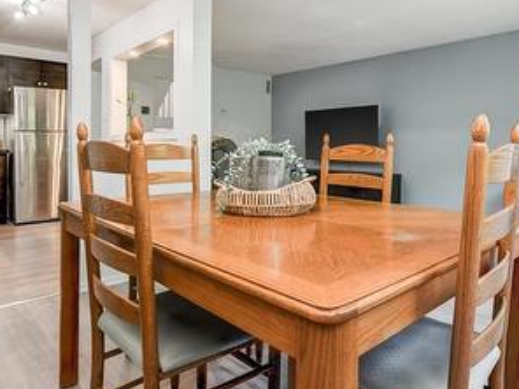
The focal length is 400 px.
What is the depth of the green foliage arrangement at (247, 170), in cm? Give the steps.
Edges: (213, 183), (299, 154)
Real size: about 35.2 cm
Size in pixels = sqrt((299 - 213)^2 + (183 - 154)^2) = 91 px
Depth = focal length * real size / size in pixels = 400 * 35.2 / 91 = 154.7 cm
